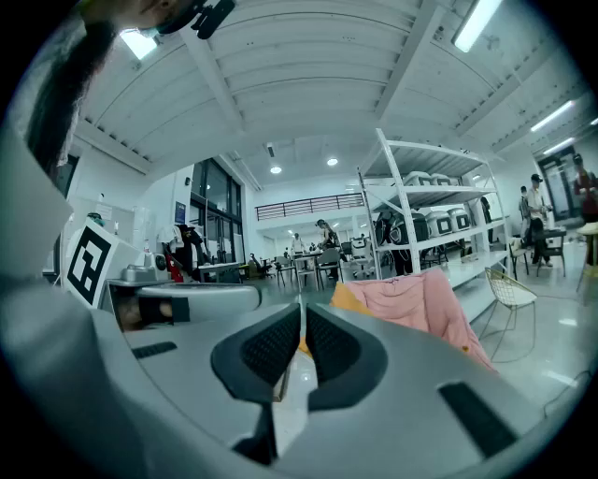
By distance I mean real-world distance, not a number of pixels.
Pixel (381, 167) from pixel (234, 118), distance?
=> 1.78 m
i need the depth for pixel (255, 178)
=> 6.09 m
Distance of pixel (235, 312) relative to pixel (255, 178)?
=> 6.95 m
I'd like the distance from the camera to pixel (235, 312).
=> 0.10 m
